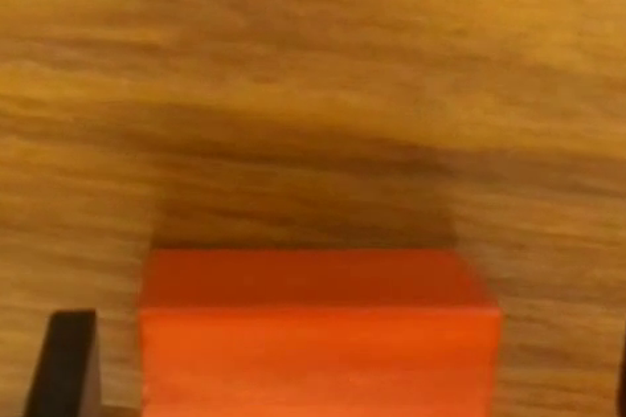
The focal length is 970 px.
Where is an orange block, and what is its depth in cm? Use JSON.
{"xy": [315, 347], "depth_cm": 16.0}
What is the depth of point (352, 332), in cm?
16.0
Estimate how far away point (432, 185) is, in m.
0.183
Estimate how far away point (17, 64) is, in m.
0.177
